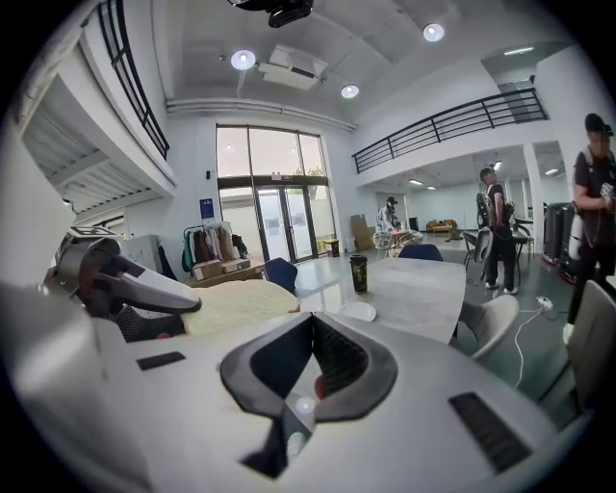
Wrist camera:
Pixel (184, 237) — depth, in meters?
2.518m
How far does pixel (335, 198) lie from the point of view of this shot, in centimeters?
441.4cm
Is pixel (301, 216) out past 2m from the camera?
yes
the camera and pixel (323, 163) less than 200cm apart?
no
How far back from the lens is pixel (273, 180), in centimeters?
381.0cm
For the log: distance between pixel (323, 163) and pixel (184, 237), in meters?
4.446m
